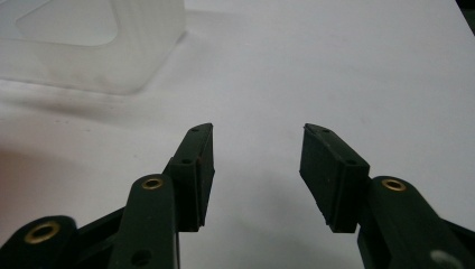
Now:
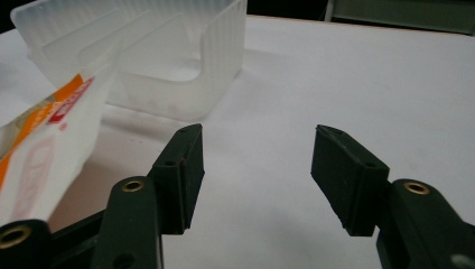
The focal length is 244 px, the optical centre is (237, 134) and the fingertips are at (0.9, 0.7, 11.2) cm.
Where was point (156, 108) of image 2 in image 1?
[82, 82]
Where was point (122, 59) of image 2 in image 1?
[29, 25]
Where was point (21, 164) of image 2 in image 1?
out of view
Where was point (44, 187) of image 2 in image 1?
out of view
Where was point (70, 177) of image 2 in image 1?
out of view
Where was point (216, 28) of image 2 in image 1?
out of view
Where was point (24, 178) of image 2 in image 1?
out of view
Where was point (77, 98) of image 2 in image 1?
out of view
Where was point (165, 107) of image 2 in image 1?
[92, 79]
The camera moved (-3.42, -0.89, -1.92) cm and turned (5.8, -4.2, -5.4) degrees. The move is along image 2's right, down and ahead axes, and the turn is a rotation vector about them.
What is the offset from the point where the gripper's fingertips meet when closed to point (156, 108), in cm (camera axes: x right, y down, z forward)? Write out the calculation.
In image 1: (82, 82)
Lens distortion: small
Without the rotation = (82, 82) rotated by (-5.8, 4.2, 5.4) degrees = (113, 96)
Parallax in x = 113 − 156 = -43 px
Pixels from centre = 113 − 237 = -124 px
Depth = (focal length × move right − pixels from centre × move ahead) / parallax = (244 × (-3.42) − (-124) × (-1.92)) / (-43) = (-834.48 − 238.08) / (-43) = -1072.56 / (-43) = 24.9 cm
Right of the camera = (x − centre x) × depth / focal length = (156 − 237) × 24.9 / 244 = -8.3 cm
Down from the camera = (y − centre y) × depth / focal length = (108 − 134) × 24.9 / 244 = -2.7 cm
Offset = (right, down, depth) − fingertips = (-8.3, -2.7, 24.9) − (0.9, 0.7, 11.2) = (-9.2, -3.4, 13.7) cm
Between the fingers? no
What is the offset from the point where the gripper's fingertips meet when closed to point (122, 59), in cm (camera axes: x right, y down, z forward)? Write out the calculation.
In image 1: (29, 25)
Lens distortion: small
Without the rotation = (29, 25) rotated by (-5.8, 4.2, 5.4) degrees = (74, 42)
Parallax in x = 74 − 122 = -48 px
Pixels from centre = 74 − 237 = -163 px
Depth = (focal length × move right − pixels from centre × move ahead) / parallax = (244 × (-3.42) − (-163) × (-1.92)) / (-48) = (-834.48 − 312.96) / (-48) = -1147.44 / (-48) = 23.9 cm
Right of the camera = (x − centre x) × depth / focal length = (122 − 237) × 23.9 / 244 = -11.3 cm
Down from the camera = (y − centre y) × depth / focal length = (59 − 134) × 23.9 / 244 = -7.3 cm
Offset = (right, down, depth) − fingertips = (-11.3, -7.3, 23.9) − (0.9, 0.7, 11.2) = (-12.2, -8.0, 12.7) cm
Between the fingers? no
